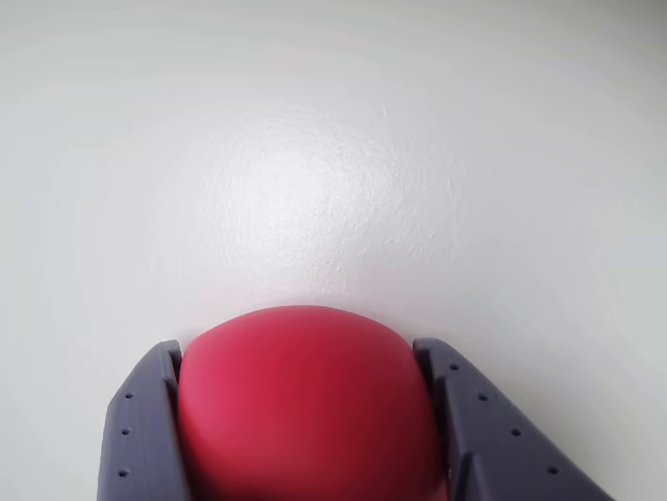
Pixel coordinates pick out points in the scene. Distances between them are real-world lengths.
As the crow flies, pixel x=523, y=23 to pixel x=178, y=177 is 3.8 inches.
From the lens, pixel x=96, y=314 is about 5.1 inches away.
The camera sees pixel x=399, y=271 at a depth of 5.2 inches.
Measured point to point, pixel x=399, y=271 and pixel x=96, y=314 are 3.0 inches apart.
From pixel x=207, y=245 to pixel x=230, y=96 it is 1.4 inches.
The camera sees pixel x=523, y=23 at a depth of 5.3 inches.
